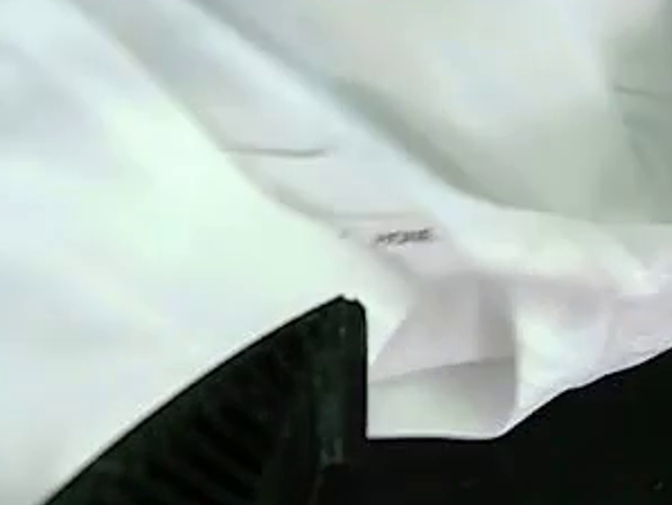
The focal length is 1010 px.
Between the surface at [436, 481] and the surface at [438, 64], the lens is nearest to the surface at [438, 64].
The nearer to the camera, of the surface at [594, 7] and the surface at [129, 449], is the surface at [129, 449].
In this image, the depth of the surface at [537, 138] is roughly 8 inches.
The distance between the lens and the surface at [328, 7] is 8 inches.
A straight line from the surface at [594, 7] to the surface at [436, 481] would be 5 inches long.
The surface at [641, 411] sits 9 inches from the camera.
